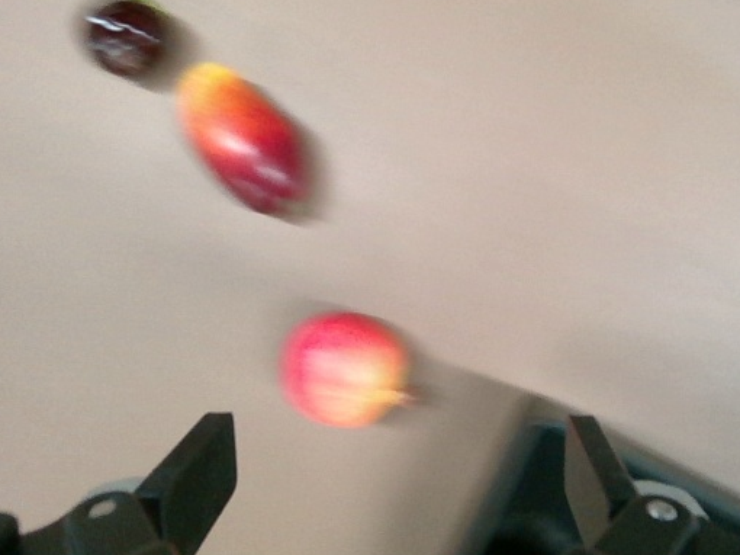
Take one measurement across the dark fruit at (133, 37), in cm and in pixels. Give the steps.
True span ≈ 5.4 cm
Edges: (87, 37), (164, 37)
Span in the image = 164 - 87 = 77 px
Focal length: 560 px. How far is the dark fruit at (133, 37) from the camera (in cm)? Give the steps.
Depth = focal length * true span / span in the image = 560 * 5.4 / 77 = 39.3 cm
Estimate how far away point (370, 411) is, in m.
0.369
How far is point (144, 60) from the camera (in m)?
0.418
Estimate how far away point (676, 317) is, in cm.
40.6
